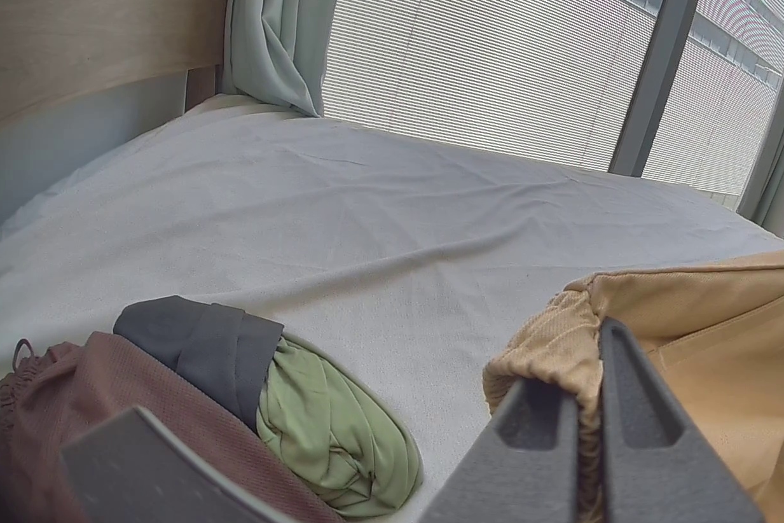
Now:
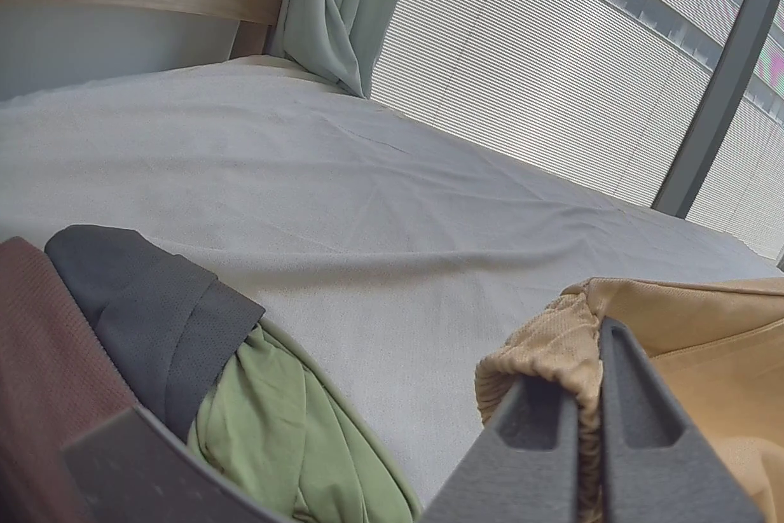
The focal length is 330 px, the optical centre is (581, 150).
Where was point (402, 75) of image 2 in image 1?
[353, 76]
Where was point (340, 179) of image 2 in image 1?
[314, 205]
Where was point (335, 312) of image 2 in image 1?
[333, 316]
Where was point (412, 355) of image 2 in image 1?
[394, 336]
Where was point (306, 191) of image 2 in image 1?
[289, 224]
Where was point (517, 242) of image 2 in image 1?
[473, 227]
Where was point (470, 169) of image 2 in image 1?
[429, 164]
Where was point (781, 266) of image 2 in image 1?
[747, 200]
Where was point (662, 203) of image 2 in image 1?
[620, 157]
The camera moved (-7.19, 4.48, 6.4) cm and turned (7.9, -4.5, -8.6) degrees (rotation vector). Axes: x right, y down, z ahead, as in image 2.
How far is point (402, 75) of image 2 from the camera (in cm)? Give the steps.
Same point in image 1: (353, 76)
Lens distortion: too large to triangulate
Depth by eye ≈ 92.6 cm
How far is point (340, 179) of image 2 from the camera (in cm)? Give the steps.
Same point in image 1: (314, 205)
Lens distortion: too large to triangulate
Depth by eye ≈ 37.9 cm
